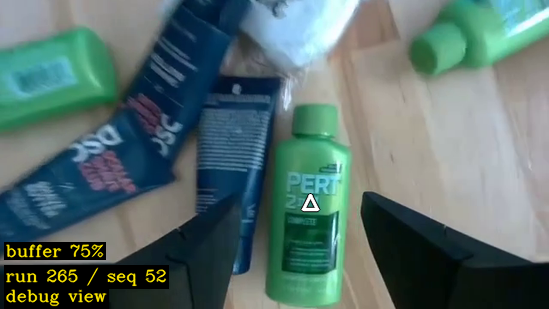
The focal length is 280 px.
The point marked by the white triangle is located 0.02 m from the end effector's fingertips.
